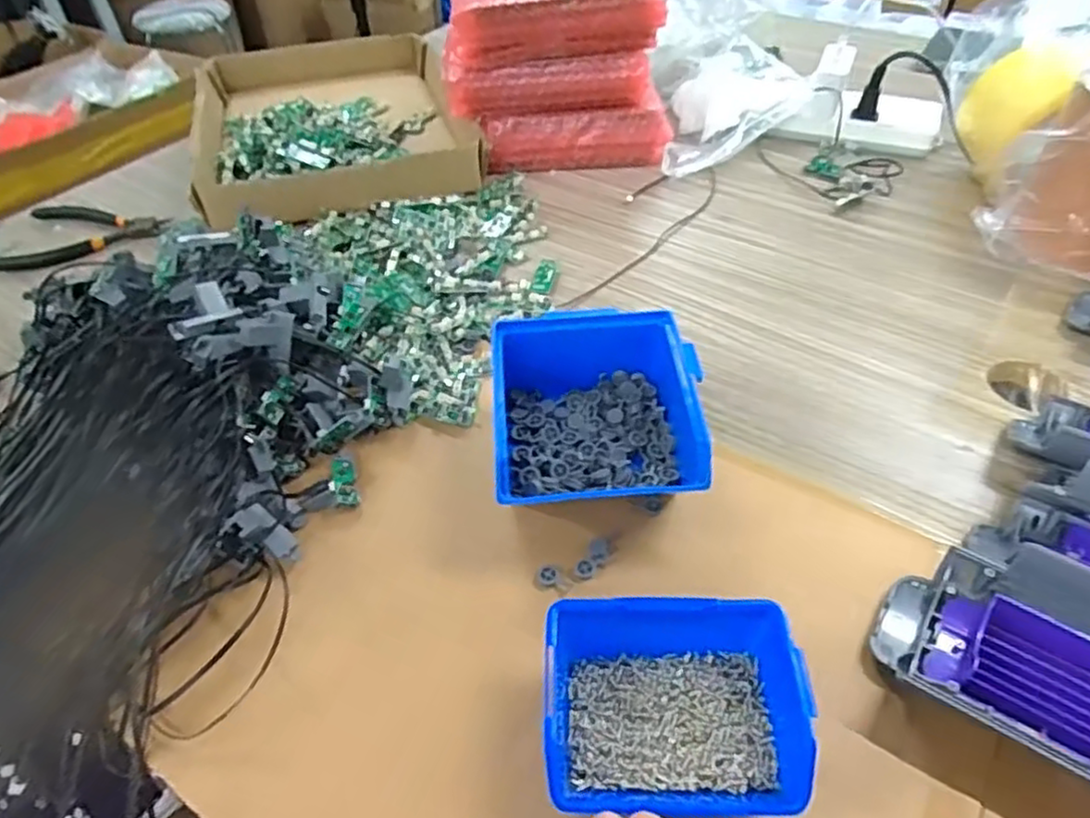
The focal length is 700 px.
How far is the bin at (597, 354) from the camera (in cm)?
42.2
